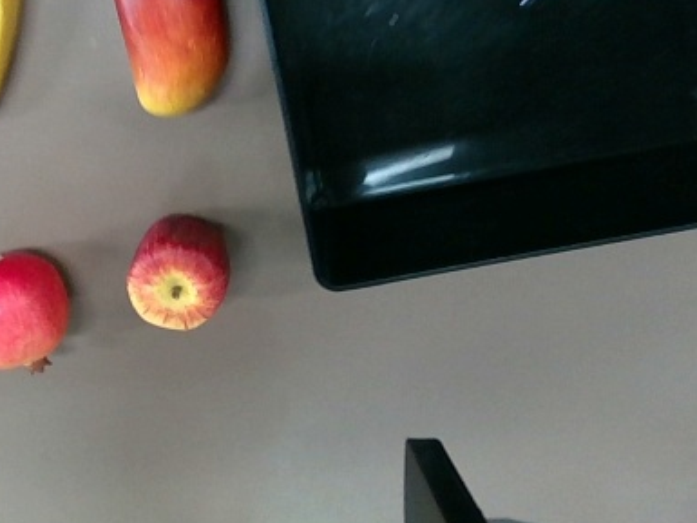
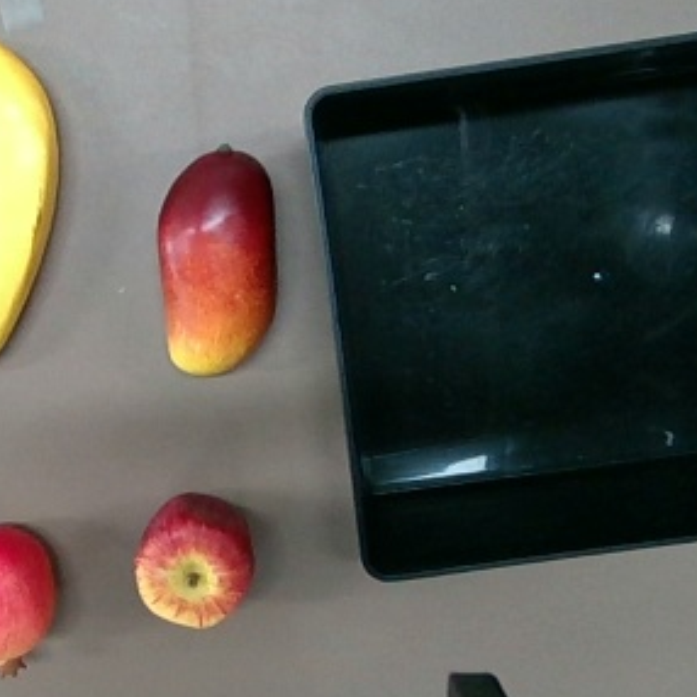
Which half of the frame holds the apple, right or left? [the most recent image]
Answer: left
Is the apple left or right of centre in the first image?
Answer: left
